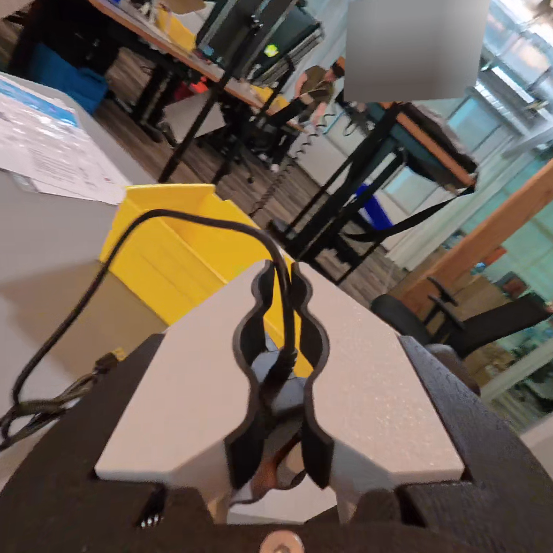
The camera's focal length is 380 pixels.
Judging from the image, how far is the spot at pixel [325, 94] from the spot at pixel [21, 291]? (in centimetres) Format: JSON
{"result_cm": 446.2}
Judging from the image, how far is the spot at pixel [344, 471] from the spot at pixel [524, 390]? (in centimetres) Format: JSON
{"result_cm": 547.2}
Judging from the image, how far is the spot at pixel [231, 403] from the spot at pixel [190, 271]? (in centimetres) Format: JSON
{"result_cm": 34.8}
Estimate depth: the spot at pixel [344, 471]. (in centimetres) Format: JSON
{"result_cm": 6.7}
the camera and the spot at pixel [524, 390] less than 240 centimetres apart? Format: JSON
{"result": false}
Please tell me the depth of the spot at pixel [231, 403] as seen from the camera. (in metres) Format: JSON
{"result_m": 0.075}
